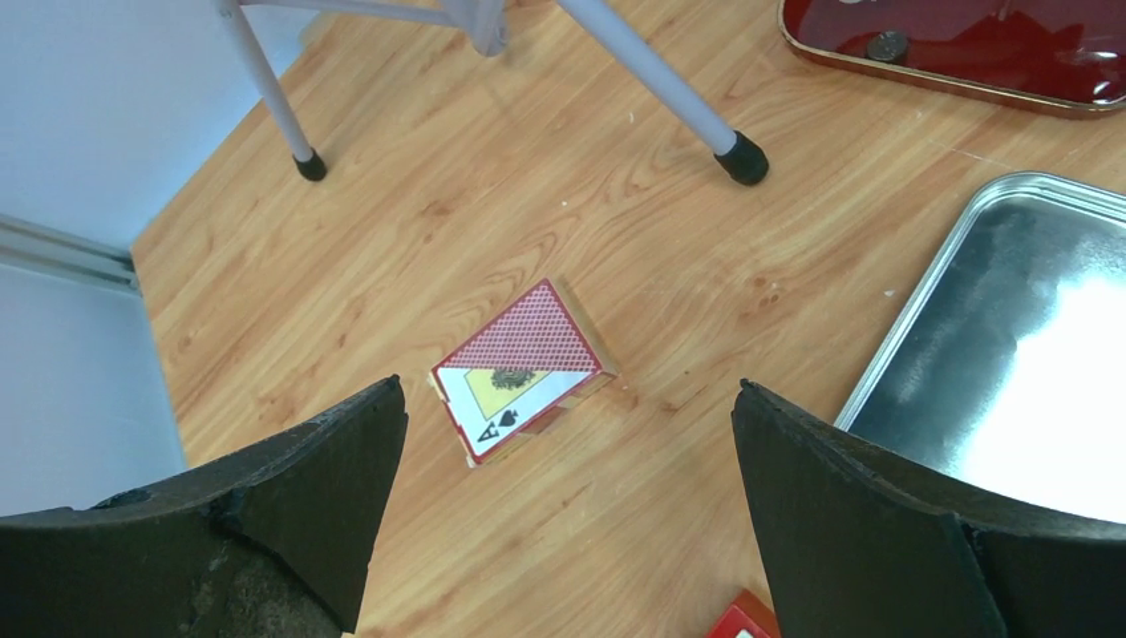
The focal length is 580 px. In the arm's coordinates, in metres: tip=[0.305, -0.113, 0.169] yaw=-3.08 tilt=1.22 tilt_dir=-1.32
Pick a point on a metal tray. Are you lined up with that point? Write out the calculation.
Metal tray: pixel (991, 391)
Where the gripper would land if lowered straight down: (710, 440)
Error right in the image ≈ 0.118 m
Error up in the image ≈ 0.016 m
Image right, in the arm's axes = (cos(yaw), sin(yaw)) = (cos(-3.08), sin(-3.08)) = (-0.998, -0.062)
Image up, in the arm's axes = (-sin(yaw), cos(yaw)) = (0.062, -0.998)
Move = error right * image right + error up * image up = 0.118 * (-0.998, -0.062) + 0.016 * (0.062, -0.998) = (-0.117, -0.023) m
Goal = tip + move = (0.305, -0.113) + (-0.117, -0.023) = (0.188, -0.136) m
Distance to move = sqrt((-0.117)^2 + (-0.023)^2) = 0.119 m
Lined up (within 0.02 m)? 0.119 >= 0.02, so no
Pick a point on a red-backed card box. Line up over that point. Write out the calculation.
Red-backed card box: pixel (529, 366)
Where the gripper would land if lowered straight down: (710, 440)
Error right in the image ≈ -0.090 m
Error up in the image ≈ 0.041 m
Image right, in the arm's axes = (cos(yaw), sin(yaw)) = (cos(-3.08), sin(-3.08)) = (-0.998, -0.062)
Image up, in the arm's axes = (-sin(yaw), cos(yaw)) = (0.062, -0.998)
Move = error right * image right + error up * image up = -0.090 * (-0.998, -0.062) + 0.041 * (0.062, -0.998) = (0.092, -0.035) m
Goal = tip + move = (0.305, -0.113) + (0.092, -0.035) = (0.397, -0.148) m
Distance to move = sqrt(0.092^2 + (-0.035)^2) = 0.098 m
Already lined up (within 0.02 m)? 0.098 >= 0.02, so no
